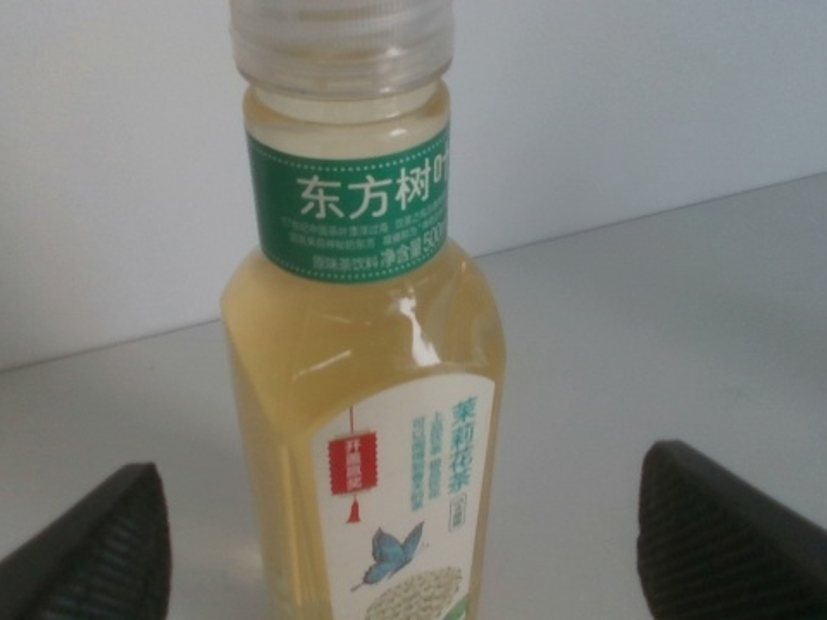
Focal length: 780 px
- vertical offset, wrist-cam image, gripper line to the tea bottle at <357, 345>
Use cm.
= 0.6 up
- Is the tea bottle at <357, 345> still farther away than 3cm along the line the tool tip is pointing? Yes or no?
= yes
- Give the lateral move that would center the gripper on the tea bottle at <357, 345>. Use cm.
= 1.0 to the left
